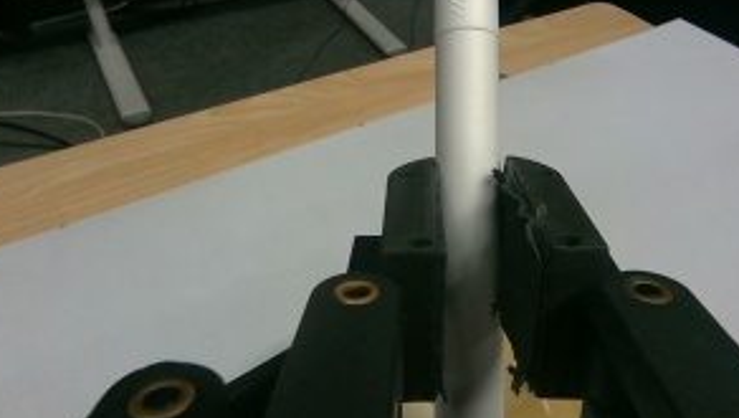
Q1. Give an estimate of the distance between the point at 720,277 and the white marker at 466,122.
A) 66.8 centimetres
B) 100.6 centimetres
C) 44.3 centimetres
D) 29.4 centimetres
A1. D) 29.4 centimetres

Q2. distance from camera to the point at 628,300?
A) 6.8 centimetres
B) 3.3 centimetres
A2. A) 6.8 centimetres

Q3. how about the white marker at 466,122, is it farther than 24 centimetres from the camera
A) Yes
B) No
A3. B) No

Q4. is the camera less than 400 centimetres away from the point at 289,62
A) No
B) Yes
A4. B) Yes

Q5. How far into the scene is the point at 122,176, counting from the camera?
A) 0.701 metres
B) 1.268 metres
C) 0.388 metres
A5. C) 0.388 metres

